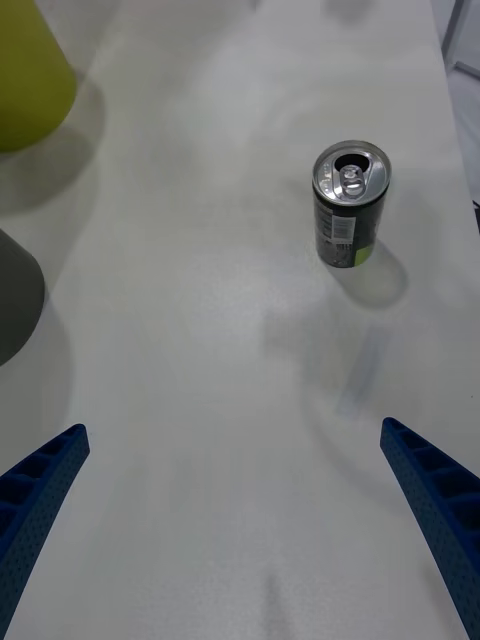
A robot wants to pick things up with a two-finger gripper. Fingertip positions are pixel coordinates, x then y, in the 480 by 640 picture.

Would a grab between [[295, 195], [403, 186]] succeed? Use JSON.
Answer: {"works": true}

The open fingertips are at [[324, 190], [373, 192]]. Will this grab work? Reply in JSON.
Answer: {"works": false, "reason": "too_narrow"}

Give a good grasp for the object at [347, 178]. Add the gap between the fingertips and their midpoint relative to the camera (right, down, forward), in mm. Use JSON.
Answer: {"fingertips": [[299, 196], [400, 199]], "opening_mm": 74, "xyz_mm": [83, -94, 295]}

